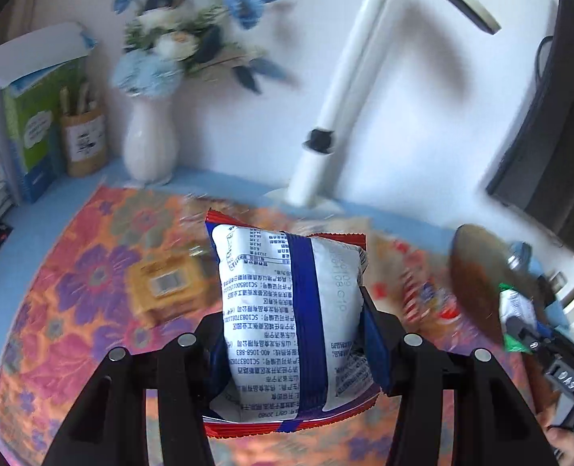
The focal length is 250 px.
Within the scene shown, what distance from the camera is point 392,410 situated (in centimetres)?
19.5

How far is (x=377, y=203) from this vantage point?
47.0 centimetres

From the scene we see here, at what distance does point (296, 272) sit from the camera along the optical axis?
0.091 meters

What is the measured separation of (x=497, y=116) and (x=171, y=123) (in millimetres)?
584

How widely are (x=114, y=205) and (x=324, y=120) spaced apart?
31.6 cm

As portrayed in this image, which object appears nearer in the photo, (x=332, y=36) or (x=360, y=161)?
(x=332, y=36)

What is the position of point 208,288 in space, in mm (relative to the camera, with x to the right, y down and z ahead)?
(-87, 61, 258)

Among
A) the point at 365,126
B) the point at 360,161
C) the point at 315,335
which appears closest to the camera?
the point at 315,335

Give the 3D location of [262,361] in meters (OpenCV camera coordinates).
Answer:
(-0.008, 0.042, 0.072)

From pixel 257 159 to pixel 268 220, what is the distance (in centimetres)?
14.3

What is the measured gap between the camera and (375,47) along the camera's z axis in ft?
0.897

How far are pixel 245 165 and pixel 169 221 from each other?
0.180 metres

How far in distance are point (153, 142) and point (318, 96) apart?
257 mm

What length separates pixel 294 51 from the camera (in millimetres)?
289

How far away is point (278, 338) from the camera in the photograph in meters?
0.077

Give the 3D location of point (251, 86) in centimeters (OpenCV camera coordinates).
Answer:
(-5.5, -21.5, 31.5)

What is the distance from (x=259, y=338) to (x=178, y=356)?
0.027 metres

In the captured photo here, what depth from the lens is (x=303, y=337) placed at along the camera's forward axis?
3.12 inches

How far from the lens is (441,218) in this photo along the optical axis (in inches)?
19.06

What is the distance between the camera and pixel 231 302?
0.270 feet

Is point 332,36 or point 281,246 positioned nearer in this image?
point 281,246

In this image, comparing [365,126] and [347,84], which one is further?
[365,126]

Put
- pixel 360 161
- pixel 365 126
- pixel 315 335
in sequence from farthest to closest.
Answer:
1. pixel 360 161
2. pixel 365 126
3. pixel 315 335
